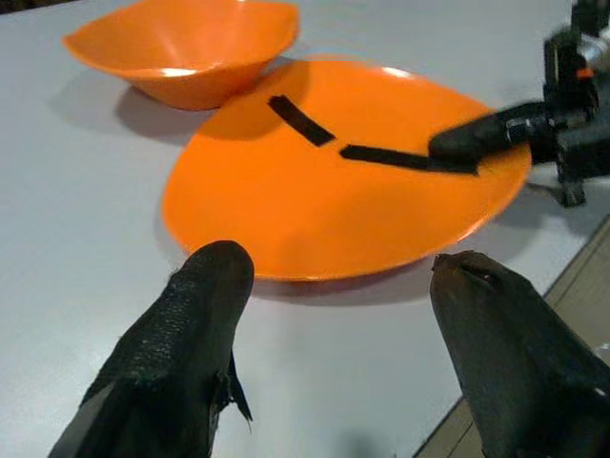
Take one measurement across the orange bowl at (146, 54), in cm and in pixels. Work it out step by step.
Actual size ≈ 15.3 cm
Opposite edges: (73, 54), (277, 54)
Size in pixels = 277 − 73 = 204 px
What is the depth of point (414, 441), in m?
0.15
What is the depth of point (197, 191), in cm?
25.6
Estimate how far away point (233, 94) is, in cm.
32.2
